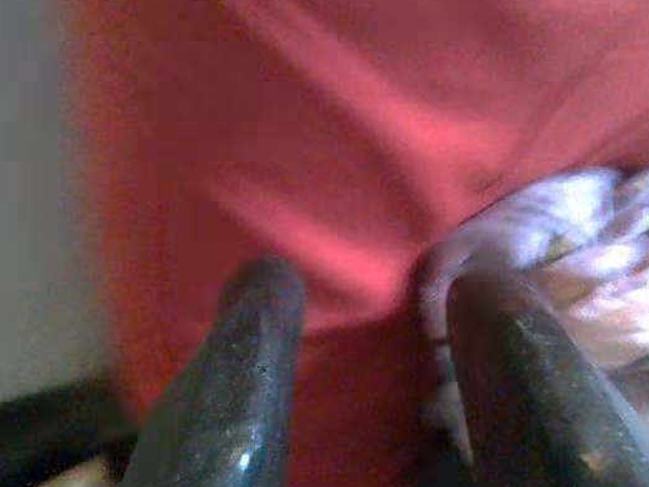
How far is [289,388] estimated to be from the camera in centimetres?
6.9

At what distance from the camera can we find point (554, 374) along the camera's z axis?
2.46 inches

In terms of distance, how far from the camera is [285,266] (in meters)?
0.100

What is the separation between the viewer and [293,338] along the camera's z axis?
0.255 ft

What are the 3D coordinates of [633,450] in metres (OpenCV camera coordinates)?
(0.035, 0.023, 0.054)

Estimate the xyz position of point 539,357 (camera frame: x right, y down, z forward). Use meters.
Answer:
(0.029, 0.015, 0.066)

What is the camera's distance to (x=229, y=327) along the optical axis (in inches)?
2.89

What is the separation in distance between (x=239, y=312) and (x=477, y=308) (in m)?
0.041

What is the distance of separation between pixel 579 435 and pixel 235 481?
0.128 ft

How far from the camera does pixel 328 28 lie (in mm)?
222

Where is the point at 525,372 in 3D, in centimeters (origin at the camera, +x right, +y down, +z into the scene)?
(2.7, 1.7, 6.5)

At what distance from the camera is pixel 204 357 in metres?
0.069

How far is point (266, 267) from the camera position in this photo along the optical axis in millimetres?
96

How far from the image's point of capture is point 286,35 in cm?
21.6
